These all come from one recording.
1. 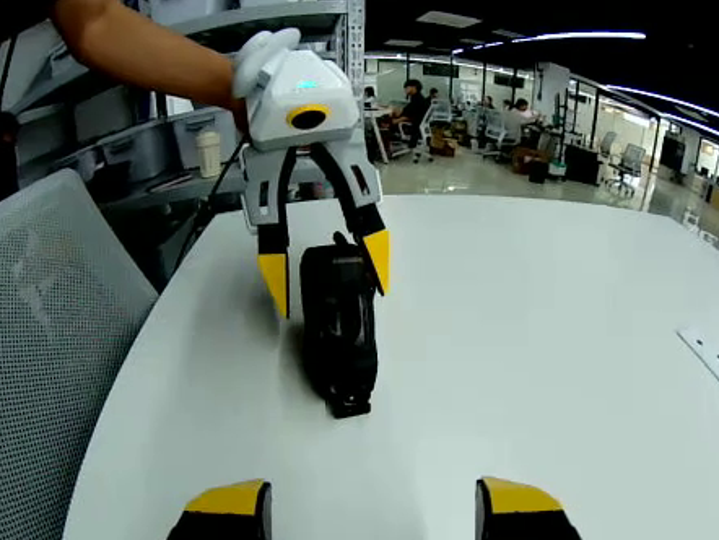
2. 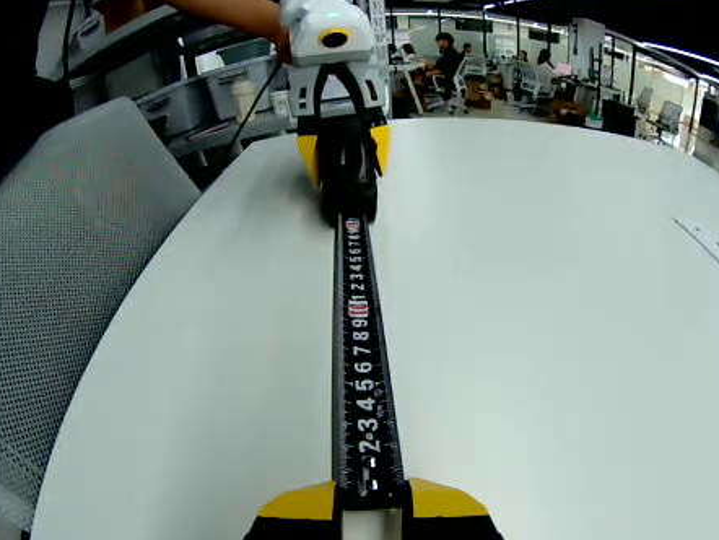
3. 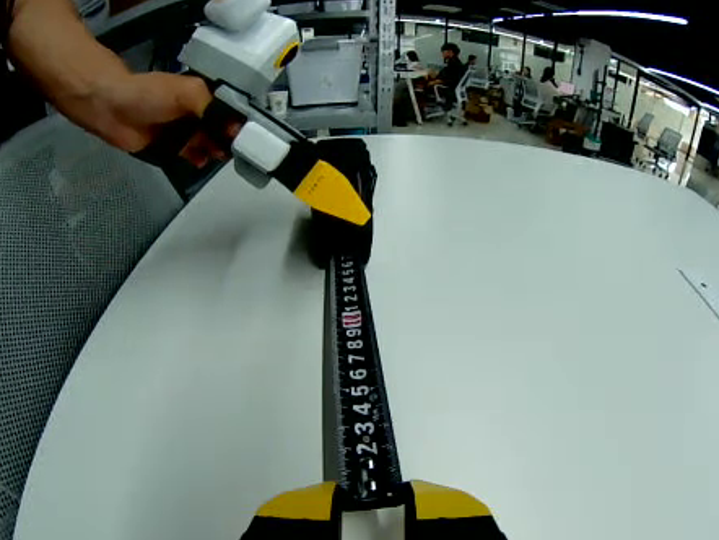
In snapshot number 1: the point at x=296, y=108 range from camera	20.0 centimetres
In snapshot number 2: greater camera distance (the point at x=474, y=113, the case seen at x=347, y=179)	the point at x=474, y=113
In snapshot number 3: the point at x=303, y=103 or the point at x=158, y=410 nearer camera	the point at x=158, y=410
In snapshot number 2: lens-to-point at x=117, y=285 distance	28.2 centimetres
